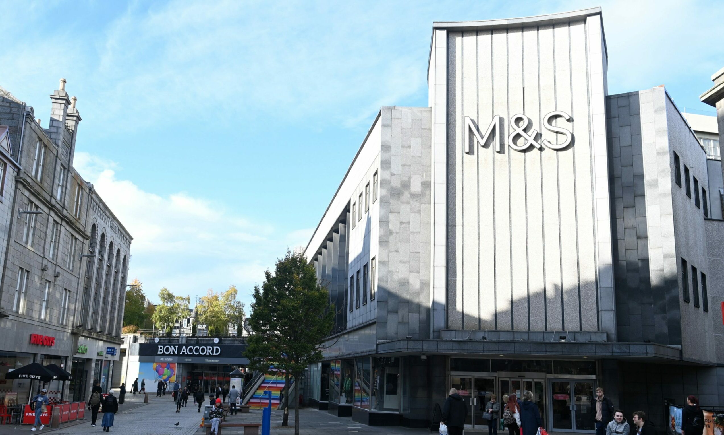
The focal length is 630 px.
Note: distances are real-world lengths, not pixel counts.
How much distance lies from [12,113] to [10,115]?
98 millimetres

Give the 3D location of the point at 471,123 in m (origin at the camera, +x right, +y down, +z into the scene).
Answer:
(5.03, -4.30, 29.12)

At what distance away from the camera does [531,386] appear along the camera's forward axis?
27297mm

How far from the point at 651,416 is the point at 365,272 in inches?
601

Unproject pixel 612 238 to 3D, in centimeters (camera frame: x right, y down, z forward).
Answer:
(1083, 90, 2744)

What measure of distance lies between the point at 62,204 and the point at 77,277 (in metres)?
7.05

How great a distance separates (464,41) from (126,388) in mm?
61627

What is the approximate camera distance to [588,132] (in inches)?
1117

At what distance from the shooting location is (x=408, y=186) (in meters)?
29.9

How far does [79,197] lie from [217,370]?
119 feet

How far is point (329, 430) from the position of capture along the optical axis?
27.2m

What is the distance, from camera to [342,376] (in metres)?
39.8

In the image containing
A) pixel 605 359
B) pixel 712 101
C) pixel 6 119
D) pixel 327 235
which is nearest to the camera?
pixel 712 101

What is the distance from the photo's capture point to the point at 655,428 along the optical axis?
1123 centimetres

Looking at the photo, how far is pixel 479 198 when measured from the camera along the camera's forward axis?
94.0 feet

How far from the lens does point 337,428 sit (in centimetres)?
2800

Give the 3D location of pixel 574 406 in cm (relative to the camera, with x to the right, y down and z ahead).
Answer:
(897, 797, 2678)

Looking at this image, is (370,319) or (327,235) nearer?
(370,319)

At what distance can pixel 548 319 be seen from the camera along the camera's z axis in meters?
26.9

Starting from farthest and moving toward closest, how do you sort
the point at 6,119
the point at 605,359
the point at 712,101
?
1. the point at 6,119
2. the point at 605,359
3. the point at 712,101

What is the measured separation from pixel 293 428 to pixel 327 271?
23.8 meters

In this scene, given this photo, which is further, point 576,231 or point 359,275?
point 359,275

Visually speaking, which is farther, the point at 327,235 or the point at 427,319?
the point at 327,235
